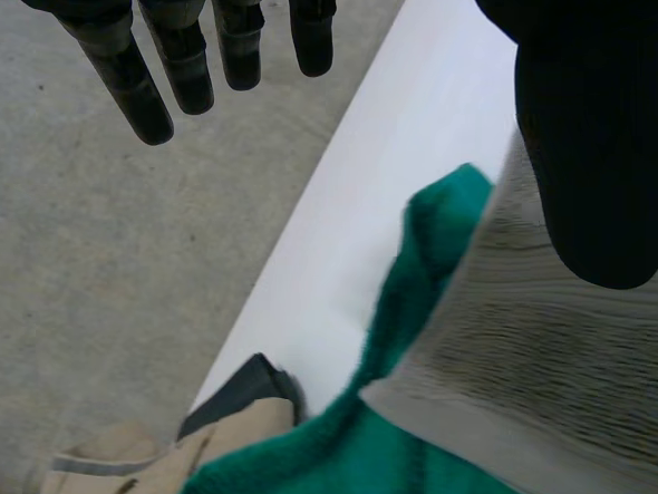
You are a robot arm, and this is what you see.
### I need the actual distance from the point at x=35, y=129 to the point at x=234, y=326, not the on-screen one. Use cm. Just the number.
32.3

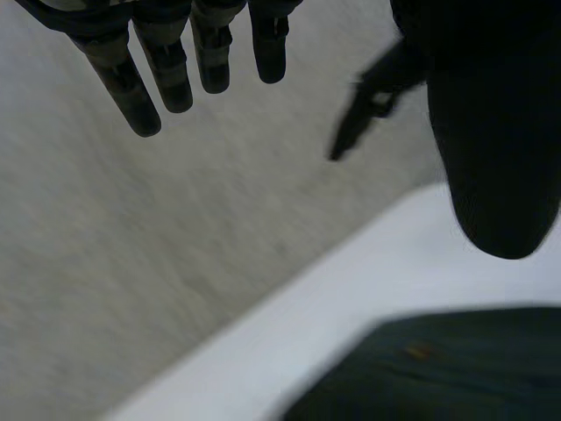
### I need the actual distance from the point at x=195, y=281 to the point at x=107, y=342, not the on-screen one. Use cm. Just the number.
16.9

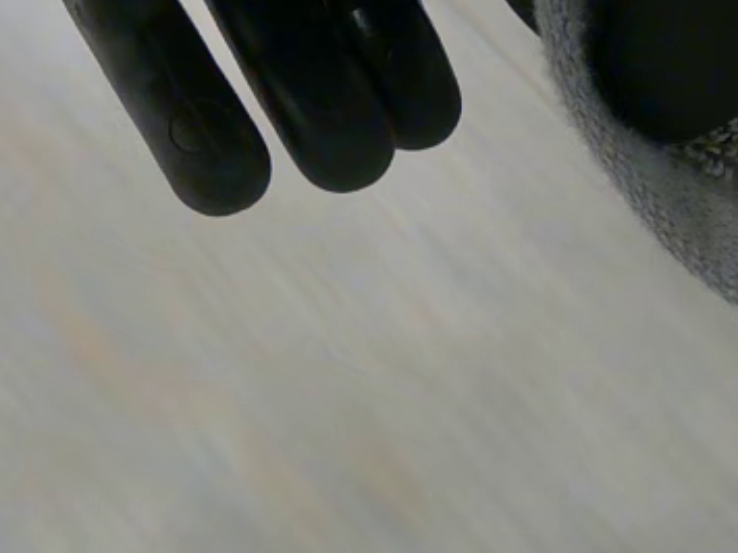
### I need the actual distance from the point at x=450, y=310 to the point at x=265, y=547, not the on-screen one. Use cm. Just the number.
17.8

